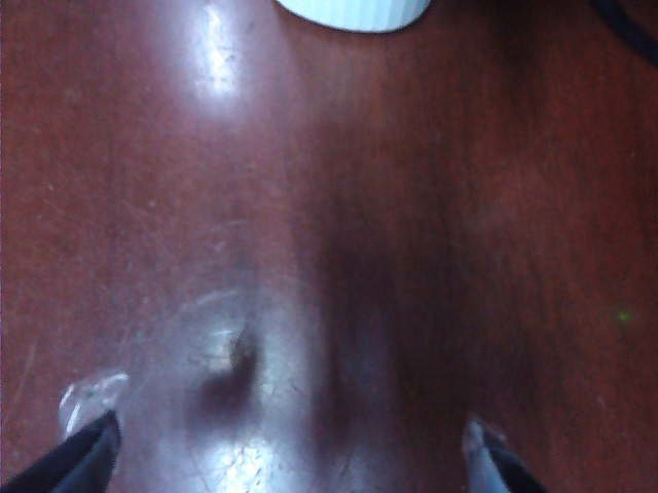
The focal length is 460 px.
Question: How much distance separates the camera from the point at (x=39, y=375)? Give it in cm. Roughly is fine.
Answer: About 20 centimetres.

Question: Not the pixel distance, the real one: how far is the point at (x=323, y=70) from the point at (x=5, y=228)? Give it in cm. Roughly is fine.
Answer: They're about 16 centimetres apart.

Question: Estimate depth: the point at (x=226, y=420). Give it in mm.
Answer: 200 millimetres, roughly.

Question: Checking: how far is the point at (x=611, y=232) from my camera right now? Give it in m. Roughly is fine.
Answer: About 0.22 metres.

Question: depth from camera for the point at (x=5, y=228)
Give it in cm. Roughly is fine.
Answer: Estimated at 21 centimetres.

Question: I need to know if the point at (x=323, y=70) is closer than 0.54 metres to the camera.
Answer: Yes

